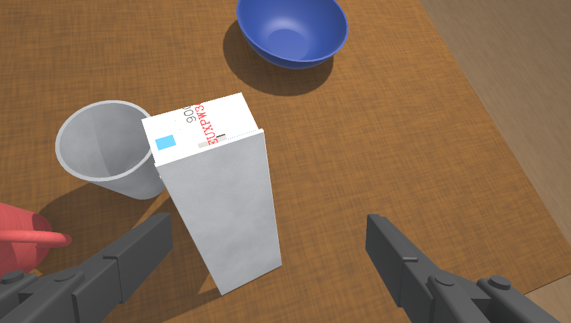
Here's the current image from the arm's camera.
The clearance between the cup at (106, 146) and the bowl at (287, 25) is 17 centimeters.
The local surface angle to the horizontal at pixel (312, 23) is 45 degrees.
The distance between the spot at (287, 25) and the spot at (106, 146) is 33 centimeters.
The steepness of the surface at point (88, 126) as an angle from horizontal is 83 degrees.
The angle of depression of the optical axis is 66 degrees.
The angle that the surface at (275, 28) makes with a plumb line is 81 degrees.
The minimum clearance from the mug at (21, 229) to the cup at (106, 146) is 5 centimeters.
